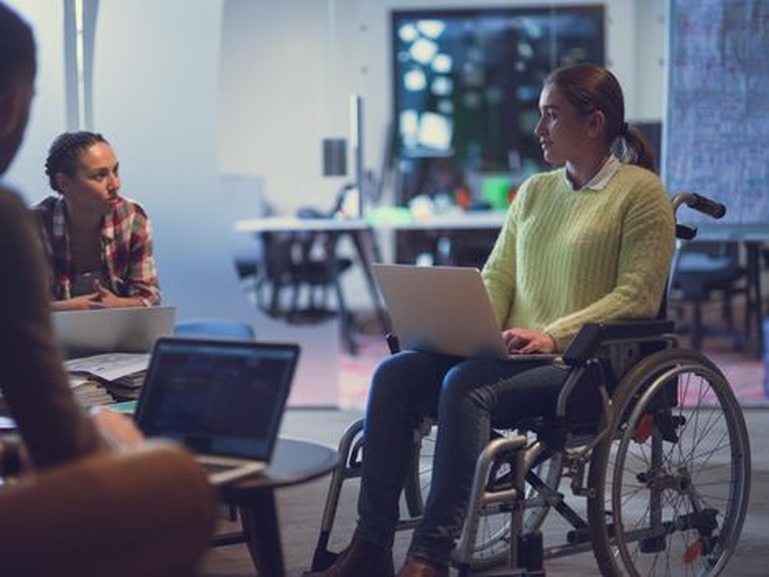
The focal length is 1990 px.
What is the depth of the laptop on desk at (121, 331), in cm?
389.7
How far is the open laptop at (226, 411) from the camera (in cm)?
263.0
